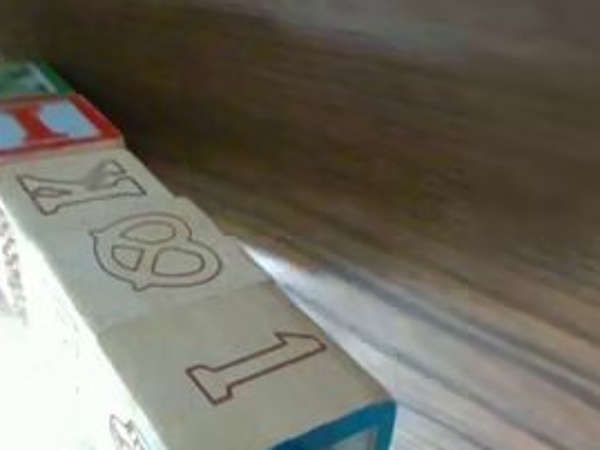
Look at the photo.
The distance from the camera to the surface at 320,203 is 14.0 centimeters.
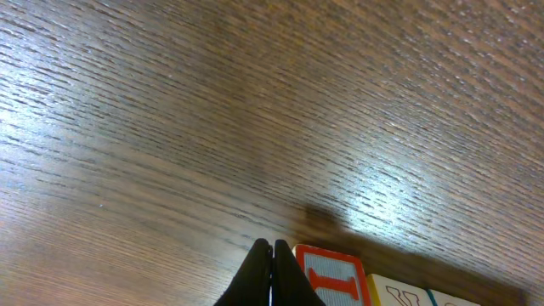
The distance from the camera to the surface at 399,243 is 11.3 centimeters.
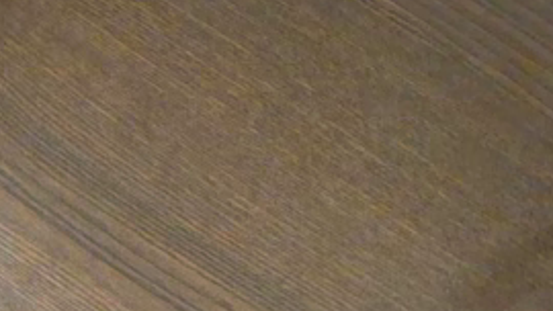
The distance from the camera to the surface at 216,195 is 30.9 centimeters.
